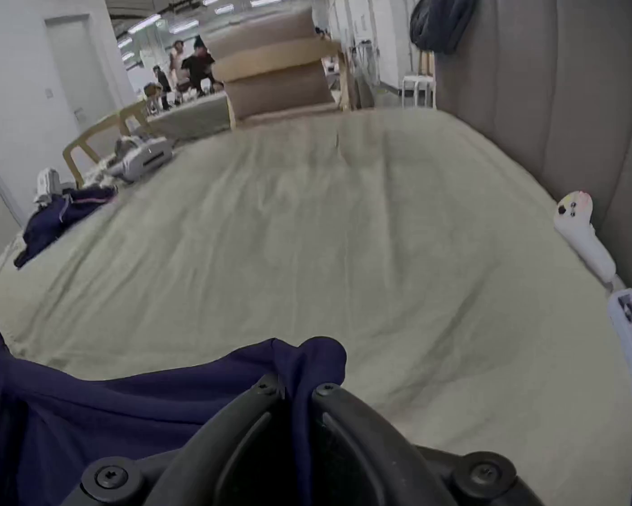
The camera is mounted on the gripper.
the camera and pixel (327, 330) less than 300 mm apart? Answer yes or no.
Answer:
Yes.
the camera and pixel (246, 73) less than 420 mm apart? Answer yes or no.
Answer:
No.
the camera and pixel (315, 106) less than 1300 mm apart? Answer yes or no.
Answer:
Yes.
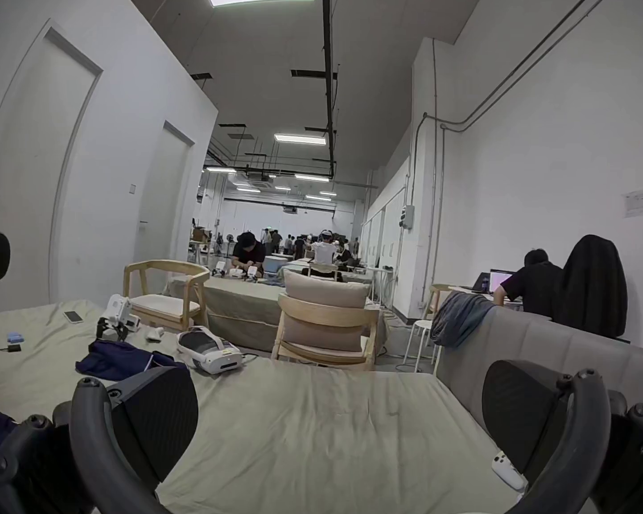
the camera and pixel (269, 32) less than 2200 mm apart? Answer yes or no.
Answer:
No.
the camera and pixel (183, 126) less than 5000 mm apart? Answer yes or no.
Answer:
Yes.
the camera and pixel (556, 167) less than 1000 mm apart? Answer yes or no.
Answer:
No.
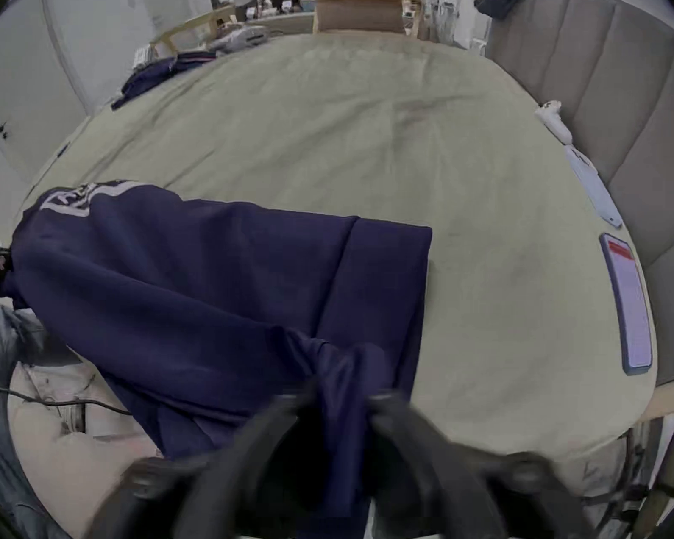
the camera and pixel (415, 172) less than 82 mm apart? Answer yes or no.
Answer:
No.
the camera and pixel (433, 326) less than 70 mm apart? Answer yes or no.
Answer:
No.
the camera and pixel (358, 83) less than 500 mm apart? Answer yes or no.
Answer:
Yes.
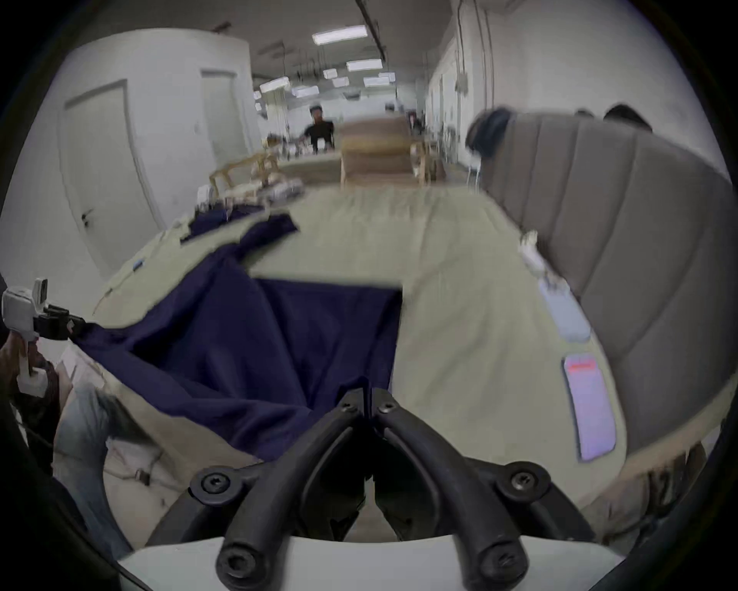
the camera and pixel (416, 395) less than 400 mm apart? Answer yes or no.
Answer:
Yes.
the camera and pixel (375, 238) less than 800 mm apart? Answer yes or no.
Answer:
Yes.
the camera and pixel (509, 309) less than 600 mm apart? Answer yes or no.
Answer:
Yes.
